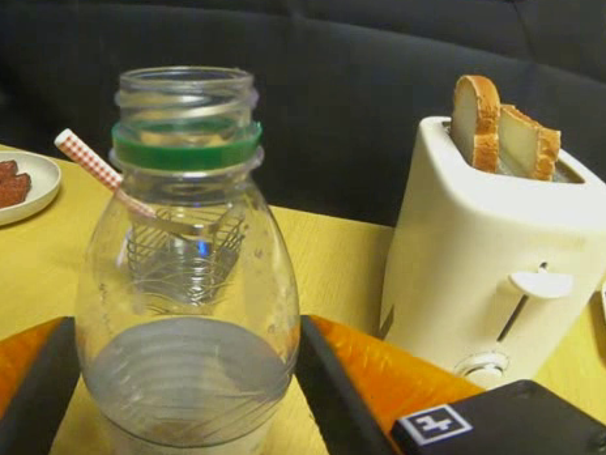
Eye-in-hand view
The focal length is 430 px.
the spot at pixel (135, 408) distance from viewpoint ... 4.2 inches
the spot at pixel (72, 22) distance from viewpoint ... 19.9 inches
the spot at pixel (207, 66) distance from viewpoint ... 19.9 inches
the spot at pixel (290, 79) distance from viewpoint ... 19.5 inches
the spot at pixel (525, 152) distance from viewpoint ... 9.7 inches
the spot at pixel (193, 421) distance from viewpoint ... 4.3 inches
